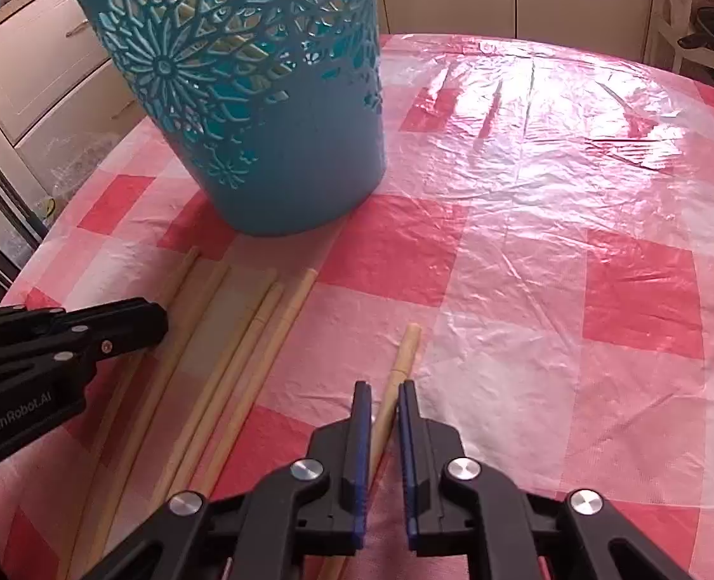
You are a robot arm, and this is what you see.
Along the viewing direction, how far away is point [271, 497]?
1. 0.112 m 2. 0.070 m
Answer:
2. 0.070 m
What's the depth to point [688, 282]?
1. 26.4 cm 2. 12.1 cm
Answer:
2. 12.1 cm
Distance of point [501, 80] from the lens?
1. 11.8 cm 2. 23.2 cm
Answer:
2. 23.2 cm
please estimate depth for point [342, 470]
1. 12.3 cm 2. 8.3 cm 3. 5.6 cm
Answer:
2. 8.3 cm
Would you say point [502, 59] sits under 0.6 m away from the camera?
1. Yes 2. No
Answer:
1. Yes
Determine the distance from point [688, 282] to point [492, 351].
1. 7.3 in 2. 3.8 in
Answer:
2. 3.8 in
